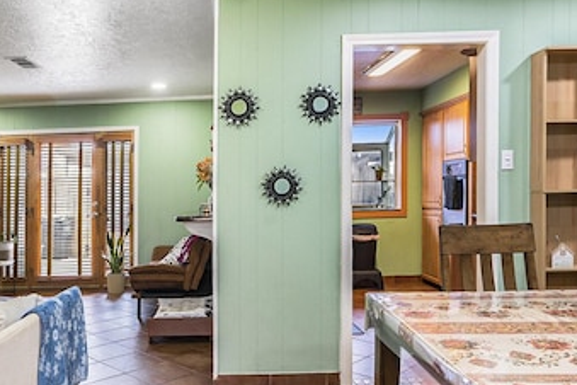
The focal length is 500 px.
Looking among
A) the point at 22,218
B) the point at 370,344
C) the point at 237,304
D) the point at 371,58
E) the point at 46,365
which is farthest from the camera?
the point at 22,218

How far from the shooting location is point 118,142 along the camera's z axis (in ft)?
21.8

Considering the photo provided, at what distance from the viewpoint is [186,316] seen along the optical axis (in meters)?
4.14

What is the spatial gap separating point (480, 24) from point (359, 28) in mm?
728

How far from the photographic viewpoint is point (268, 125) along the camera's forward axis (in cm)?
324

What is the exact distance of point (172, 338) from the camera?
14.2ft

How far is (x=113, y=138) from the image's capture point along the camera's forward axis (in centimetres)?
663

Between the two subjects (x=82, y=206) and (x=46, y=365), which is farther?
(x=82, y=206)

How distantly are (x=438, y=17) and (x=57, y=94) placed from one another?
189 inches

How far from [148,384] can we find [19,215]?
4483 millimetres

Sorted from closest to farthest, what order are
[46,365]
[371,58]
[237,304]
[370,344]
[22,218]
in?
[46,365] < [237,304] < [370,344] < [371,58] < [22,218]

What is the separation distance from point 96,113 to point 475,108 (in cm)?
501

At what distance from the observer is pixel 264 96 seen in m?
3.22

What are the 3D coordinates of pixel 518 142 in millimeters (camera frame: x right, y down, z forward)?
(1362, -307, 3348)

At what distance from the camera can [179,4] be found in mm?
3358

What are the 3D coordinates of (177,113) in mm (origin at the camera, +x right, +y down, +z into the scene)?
(-1543, -1085, 6712)

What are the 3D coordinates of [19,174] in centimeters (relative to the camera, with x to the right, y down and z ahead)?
(-379, -25, 652)

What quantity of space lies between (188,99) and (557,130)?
4.56 m

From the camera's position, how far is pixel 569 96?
3388 millimetres

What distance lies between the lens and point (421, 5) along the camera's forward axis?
3.31m

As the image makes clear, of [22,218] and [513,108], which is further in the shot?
[22,218]

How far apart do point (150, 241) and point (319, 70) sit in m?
4.22

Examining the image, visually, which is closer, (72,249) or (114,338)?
(114,338)
